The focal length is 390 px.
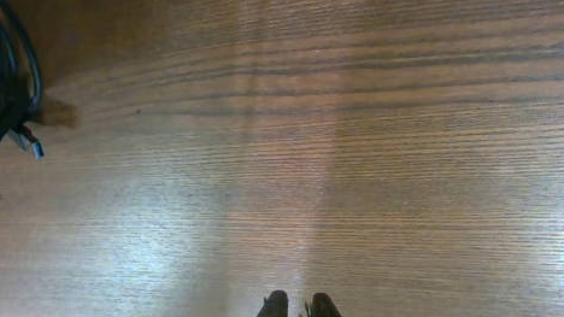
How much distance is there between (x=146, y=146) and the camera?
9.76 inches

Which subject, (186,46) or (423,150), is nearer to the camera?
(423,150)

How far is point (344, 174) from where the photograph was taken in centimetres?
21.4

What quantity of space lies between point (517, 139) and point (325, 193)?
0.331 ft

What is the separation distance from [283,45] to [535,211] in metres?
0.153

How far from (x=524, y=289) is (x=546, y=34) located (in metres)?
0.135

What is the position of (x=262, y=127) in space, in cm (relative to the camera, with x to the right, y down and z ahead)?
(-1.1, -1.7, 21.9)

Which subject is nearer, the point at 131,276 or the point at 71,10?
the point at 71,10

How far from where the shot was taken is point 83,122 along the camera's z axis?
0.256m

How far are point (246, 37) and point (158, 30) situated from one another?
0.051 meters

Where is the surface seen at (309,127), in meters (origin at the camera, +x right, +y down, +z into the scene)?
(0.015, -0.017, 0.211)

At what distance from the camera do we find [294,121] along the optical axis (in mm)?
212

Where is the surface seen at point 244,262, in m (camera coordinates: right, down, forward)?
(-0.025, 0.068, 0.258)

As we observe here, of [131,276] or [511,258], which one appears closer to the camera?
[511,258]

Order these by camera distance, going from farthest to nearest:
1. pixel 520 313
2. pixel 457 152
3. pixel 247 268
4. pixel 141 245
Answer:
pixel 141 245 > pixel 247 268 > pixel 520 313 > pixel 457 152

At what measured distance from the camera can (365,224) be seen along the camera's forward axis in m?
0.221

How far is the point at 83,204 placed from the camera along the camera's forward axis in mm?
283

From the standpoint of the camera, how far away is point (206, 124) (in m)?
0.229

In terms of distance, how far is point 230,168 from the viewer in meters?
0.235

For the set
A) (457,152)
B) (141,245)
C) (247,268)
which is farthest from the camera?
(141,245)

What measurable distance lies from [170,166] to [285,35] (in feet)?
0.360

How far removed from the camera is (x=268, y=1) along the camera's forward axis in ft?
0.638

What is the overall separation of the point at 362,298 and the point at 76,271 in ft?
0.733
